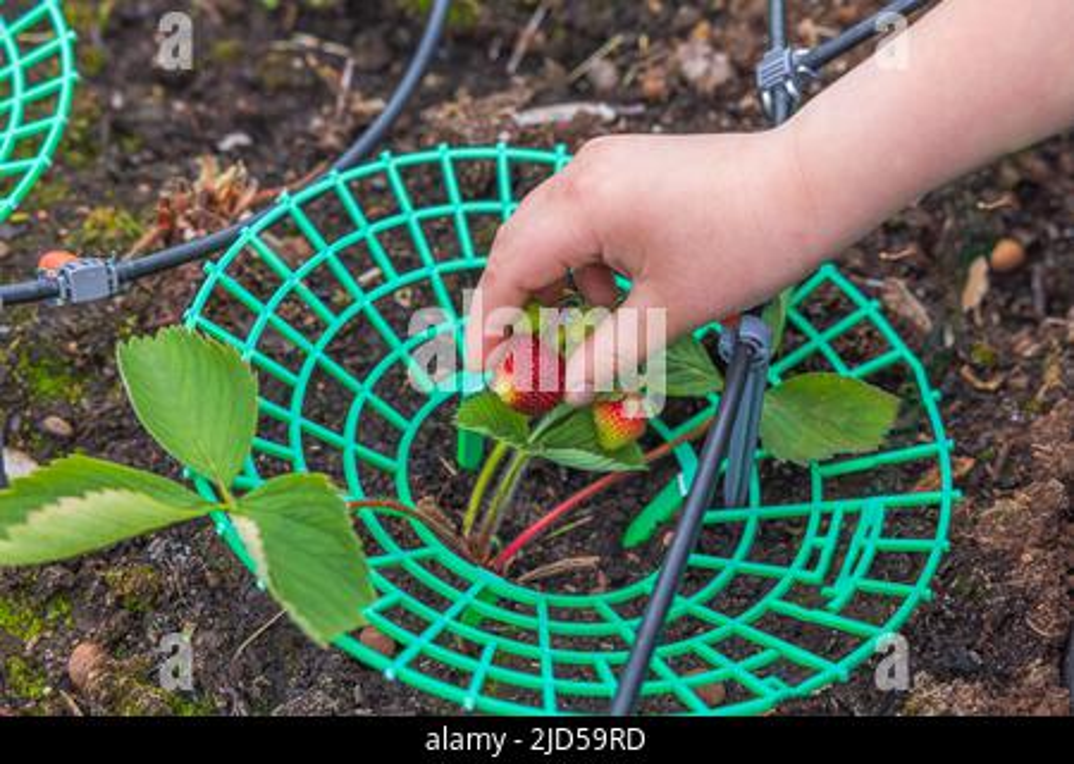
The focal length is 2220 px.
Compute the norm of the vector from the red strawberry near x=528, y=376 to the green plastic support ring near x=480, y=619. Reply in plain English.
Around 3.9 in.
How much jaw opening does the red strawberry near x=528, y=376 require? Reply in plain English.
Roughly 1.0 in.
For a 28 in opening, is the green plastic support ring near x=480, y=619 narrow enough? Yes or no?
Yes
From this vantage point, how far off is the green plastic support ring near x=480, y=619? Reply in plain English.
That's 31.7 in.
